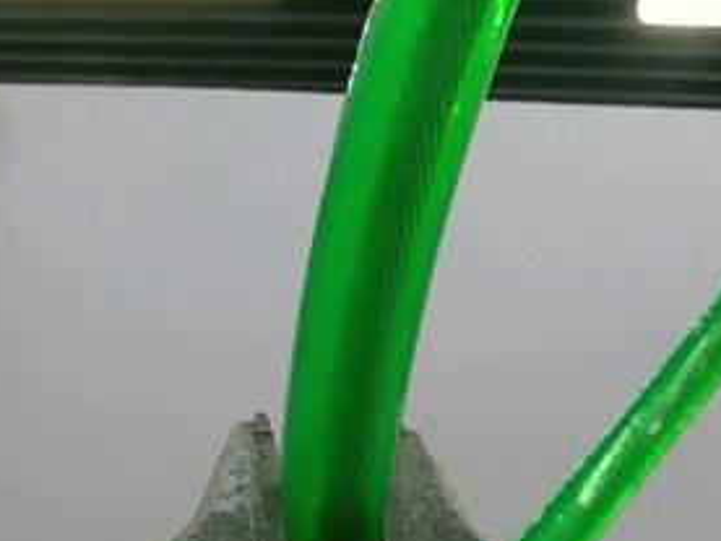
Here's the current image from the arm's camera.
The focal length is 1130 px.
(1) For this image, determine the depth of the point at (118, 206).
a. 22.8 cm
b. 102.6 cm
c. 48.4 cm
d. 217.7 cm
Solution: b.
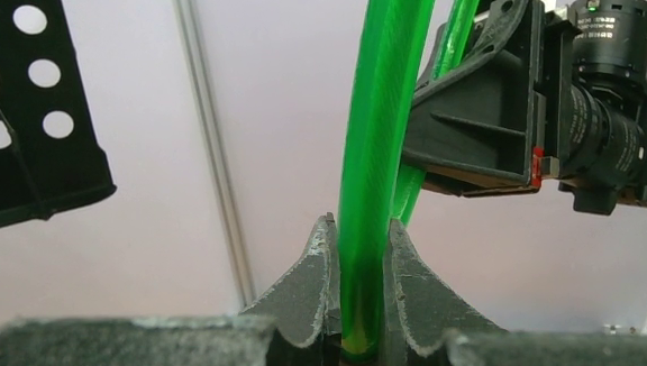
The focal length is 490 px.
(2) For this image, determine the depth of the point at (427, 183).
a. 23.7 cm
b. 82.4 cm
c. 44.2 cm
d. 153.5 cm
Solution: a.
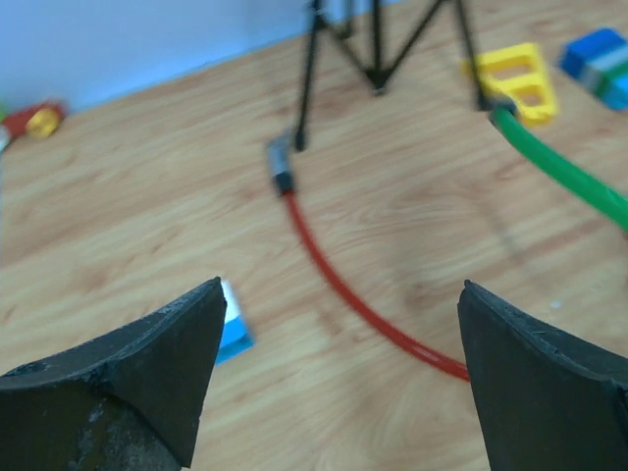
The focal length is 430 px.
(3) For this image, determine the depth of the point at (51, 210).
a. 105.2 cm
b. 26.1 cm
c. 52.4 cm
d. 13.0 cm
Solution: c.
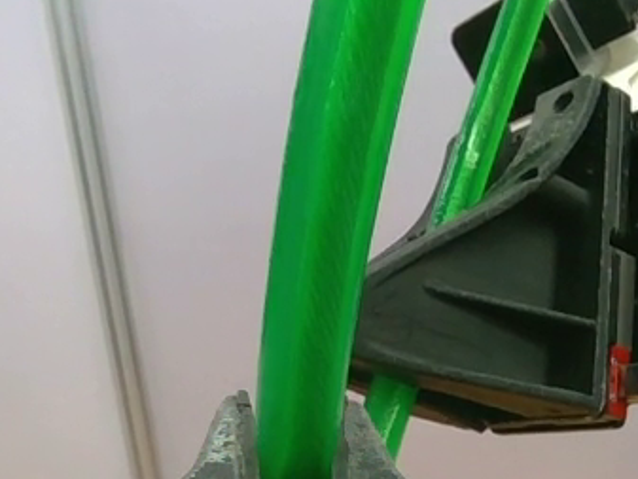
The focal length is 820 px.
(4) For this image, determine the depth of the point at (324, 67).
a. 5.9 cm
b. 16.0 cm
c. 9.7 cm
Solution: c.
